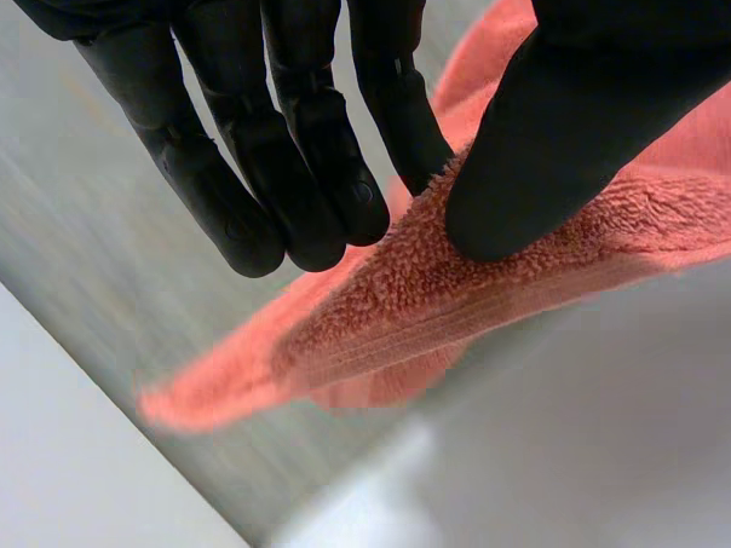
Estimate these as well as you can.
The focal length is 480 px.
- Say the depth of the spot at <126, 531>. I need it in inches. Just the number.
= 19.0
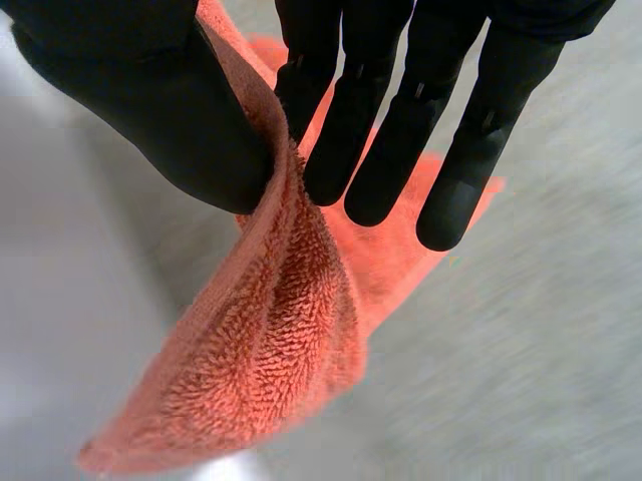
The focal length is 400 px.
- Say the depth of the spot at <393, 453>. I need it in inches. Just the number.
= 19.2
